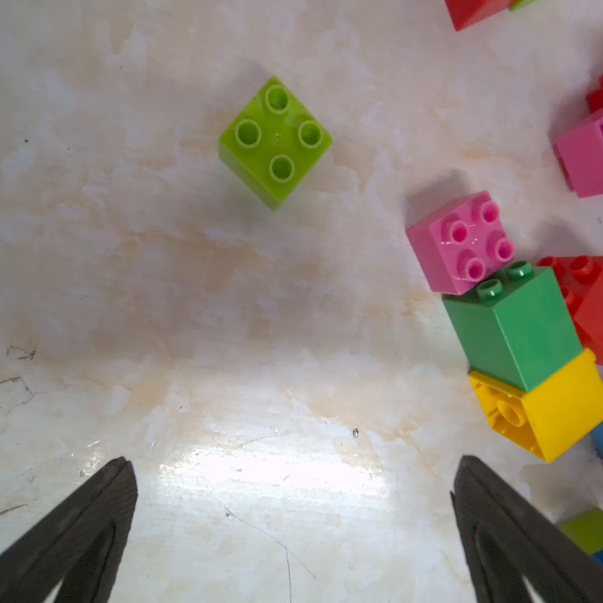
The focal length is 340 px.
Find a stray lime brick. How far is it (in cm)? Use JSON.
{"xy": [273, 143], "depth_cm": 12.3}
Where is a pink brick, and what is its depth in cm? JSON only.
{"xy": [461, 243], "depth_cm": 13.7}
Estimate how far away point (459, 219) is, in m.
0.140
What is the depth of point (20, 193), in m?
0.125
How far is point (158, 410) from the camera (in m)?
0.139
